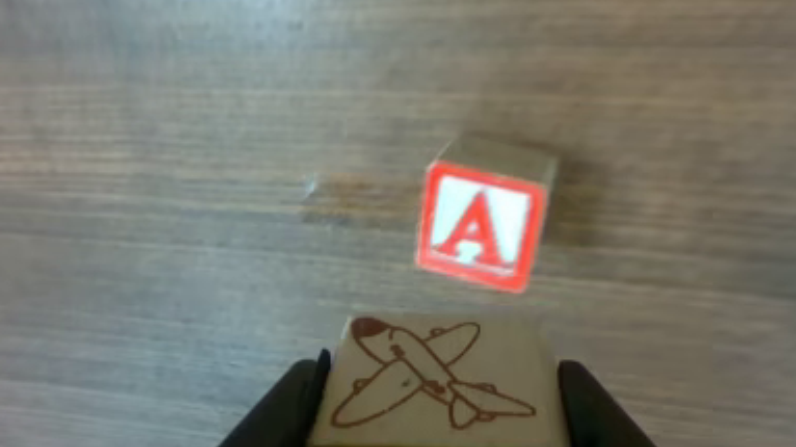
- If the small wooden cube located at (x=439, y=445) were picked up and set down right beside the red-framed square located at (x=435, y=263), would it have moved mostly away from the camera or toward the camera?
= away from the camera
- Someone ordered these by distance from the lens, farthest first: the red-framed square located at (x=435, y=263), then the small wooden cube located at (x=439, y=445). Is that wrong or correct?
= correct
